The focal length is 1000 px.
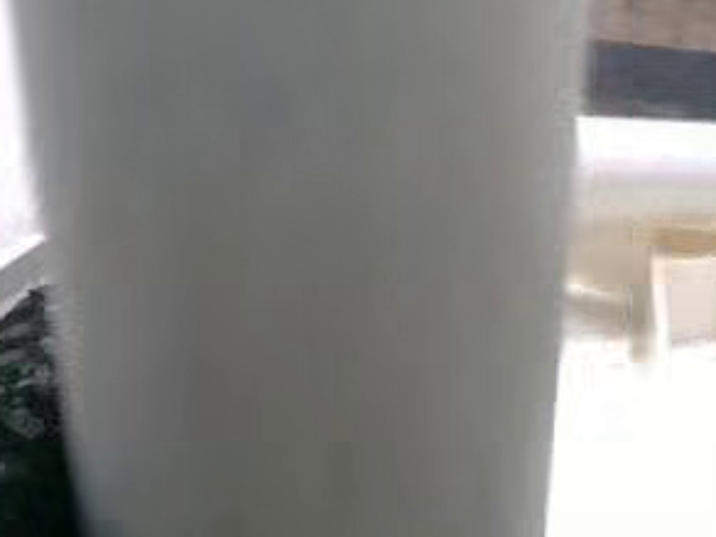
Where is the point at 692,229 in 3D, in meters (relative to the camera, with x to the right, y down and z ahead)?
(0.100, -0.012, 0.293)

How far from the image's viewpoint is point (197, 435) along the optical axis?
0.061 meters

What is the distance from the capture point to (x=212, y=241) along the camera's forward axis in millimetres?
58

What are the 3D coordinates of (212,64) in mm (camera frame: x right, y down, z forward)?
(-8, -11, 56)

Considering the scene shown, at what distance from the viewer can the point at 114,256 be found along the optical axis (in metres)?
0.060

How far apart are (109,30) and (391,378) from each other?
26 millimetres

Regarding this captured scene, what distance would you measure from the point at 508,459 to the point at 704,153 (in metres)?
0.250

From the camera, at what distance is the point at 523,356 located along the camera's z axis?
6.6cm

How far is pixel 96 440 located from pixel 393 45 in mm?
32

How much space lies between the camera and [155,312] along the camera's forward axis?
60 mm

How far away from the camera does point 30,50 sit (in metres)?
0.061

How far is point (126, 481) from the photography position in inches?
2.57

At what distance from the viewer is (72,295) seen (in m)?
0.063

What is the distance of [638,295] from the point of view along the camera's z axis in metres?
0.297

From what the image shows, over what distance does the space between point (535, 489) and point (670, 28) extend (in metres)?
1.016

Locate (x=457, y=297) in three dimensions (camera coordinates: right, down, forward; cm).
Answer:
(0.6, 0.2, 6.1)

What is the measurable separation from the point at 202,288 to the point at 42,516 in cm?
2.1
